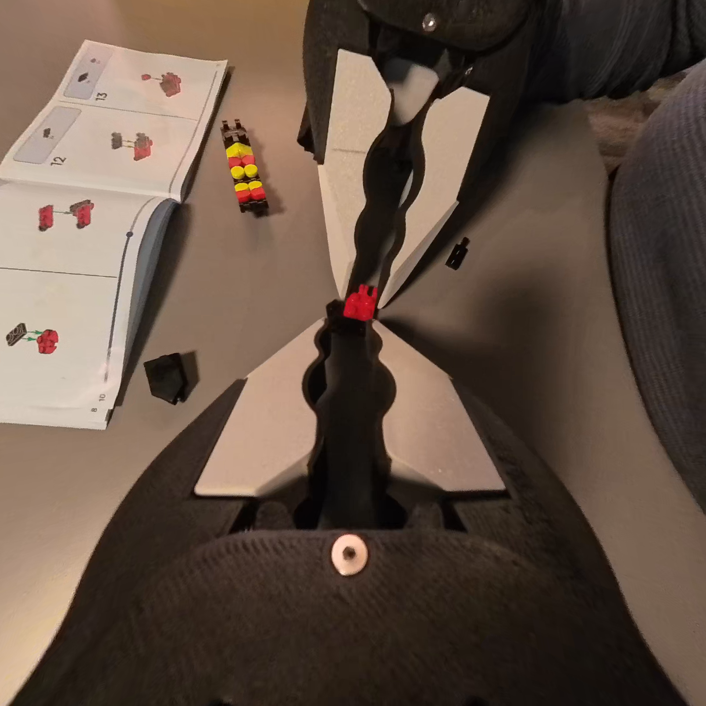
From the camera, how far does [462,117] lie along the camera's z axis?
0.424 feet

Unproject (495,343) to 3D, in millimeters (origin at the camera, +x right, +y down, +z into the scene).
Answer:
(82, -5, 170)

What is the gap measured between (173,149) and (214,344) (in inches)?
5.46

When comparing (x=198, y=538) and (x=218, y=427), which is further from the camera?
(x=218, y=427)

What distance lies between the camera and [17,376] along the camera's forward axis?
0.14 metres

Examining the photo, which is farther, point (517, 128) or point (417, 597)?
point (517, 128)

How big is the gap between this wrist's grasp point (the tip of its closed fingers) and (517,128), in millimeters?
221

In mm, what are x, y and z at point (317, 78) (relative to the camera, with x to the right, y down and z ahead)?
(-14, -111, 120)

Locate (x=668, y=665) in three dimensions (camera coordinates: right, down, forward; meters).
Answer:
(0.135, 0.133, 0.126)

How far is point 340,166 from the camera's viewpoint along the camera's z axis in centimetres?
13.2

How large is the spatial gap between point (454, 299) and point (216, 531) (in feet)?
0.53

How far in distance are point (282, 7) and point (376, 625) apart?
1.337 ft

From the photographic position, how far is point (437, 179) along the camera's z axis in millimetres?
137

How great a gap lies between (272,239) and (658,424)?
0.24 metres

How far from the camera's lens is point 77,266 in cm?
14.3

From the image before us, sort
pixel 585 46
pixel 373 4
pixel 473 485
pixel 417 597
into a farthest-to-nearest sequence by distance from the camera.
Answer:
pixel 585 46
pixel 373 4
pixel 473 485
pixel 417 597

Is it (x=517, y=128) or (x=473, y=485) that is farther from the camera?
(x=517, y=128)

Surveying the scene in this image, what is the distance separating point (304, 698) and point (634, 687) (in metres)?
0.04

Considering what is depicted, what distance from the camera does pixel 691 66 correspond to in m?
0.21

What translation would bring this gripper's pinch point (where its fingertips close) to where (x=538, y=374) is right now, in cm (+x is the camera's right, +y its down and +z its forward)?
(10.4, 2.7, 1.4)

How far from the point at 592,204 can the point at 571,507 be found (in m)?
0.24

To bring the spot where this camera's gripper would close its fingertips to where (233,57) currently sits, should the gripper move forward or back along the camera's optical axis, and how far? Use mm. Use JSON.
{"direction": "forward", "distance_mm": 78}

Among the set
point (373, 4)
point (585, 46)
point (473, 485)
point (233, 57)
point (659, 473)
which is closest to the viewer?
point (473, 485)

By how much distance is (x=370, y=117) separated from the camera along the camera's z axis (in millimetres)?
126

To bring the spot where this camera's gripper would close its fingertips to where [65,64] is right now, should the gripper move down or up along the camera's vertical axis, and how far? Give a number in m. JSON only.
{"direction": "up", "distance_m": 0.189}

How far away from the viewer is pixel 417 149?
0.14 metres

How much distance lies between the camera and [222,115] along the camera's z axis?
20.9 centimetres
